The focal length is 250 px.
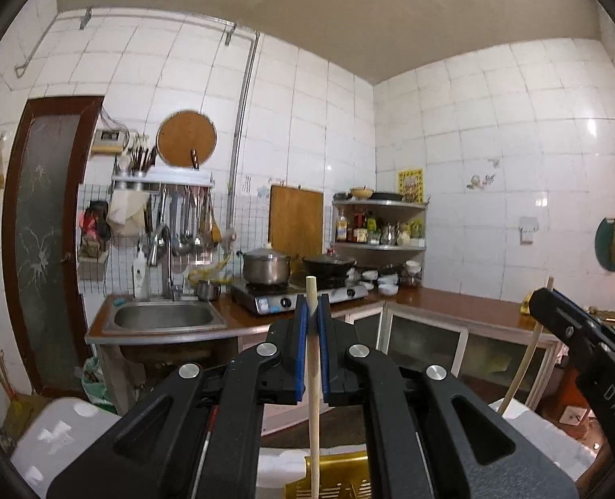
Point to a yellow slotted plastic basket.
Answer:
(340,484)

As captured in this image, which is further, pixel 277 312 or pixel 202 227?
pixel 202 227

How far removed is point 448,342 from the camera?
3.520 feet

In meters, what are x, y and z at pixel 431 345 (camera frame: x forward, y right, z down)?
(1.161, 0.672, 0.530)

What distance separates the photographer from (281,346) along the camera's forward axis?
8.5cm

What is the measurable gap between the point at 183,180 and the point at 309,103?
3.743ft

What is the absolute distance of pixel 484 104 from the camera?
4.053ft

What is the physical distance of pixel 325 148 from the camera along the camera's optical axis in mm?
1795

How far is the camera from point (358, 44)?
146.3 cm

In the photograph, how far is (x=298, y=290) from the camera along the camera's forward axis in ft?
3.95

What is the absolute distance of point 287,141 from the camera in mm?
1600

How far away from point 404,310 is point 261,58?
6.377ft

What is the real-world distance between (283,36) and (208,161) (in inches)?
48.11

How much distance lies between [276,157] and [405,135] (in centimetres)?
114.6

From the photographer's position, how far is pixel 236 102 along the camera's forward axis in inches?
53.18

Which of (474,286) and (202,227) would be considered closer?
(202,227)

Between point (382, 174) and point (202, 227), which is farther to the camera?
point (382, 174)

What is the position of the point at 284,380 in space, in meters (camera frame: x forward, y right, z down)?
(0.070, -0.007, 0.041)
